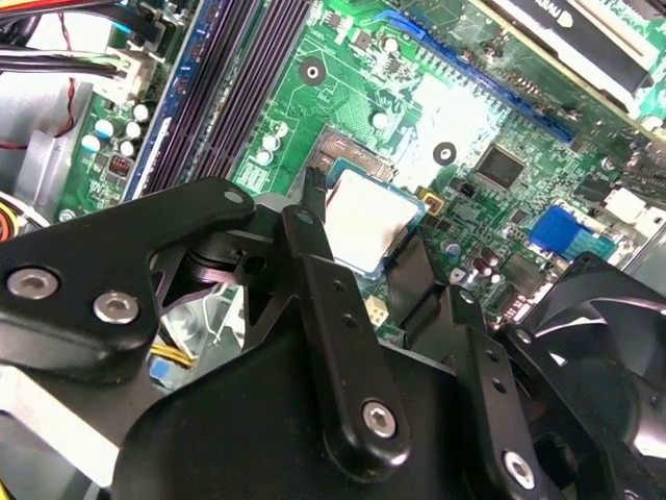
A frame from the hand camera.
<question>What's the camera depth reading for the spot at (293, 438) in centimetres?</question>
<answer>6.1</answer>
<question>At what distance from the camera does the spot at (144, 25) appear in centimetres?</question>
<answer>15.0</answer>
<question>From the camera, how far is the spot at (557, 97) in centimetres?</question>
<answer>14.9</answer>
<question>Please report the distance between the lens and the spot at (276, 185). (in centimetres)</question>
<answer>20.5</answer>
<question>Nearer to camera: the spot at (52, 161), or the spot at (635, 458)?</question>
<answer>spot at (635, 458)</answer>
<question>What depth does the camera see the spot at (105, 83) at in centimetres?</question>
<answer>15.6</answer>
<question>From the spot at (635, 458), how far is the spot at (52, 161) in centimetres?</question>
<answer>24.7</answer>
